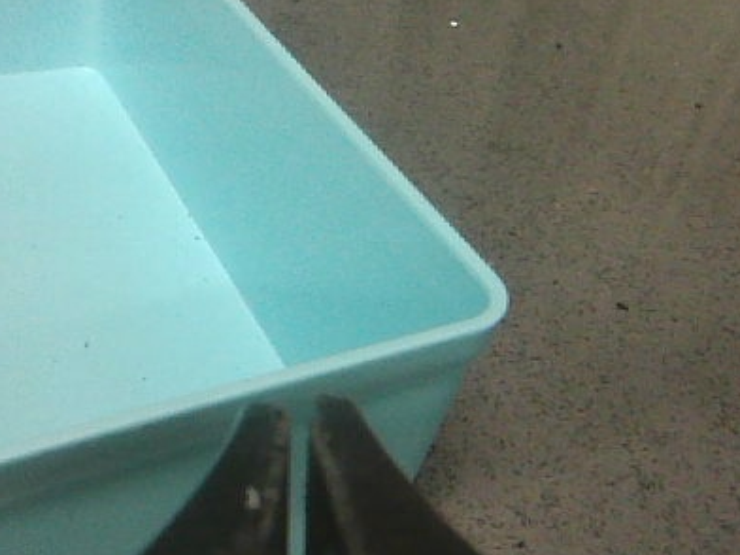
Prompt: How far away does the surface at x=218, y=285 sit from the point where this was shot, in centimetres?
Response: ~34cm

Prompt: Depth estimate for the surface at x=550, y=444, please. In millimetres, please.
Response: ~333mm

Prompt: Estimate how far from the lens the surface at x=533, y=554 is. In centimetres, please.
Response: ~30cm

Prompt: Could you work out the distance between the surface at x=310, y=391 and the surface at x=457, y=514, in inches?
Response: ~5in

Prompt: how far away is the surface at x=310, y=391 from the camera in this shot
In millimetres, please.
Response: ~194mm

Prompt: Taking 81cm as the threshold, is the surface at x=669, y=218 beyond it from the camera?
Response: No

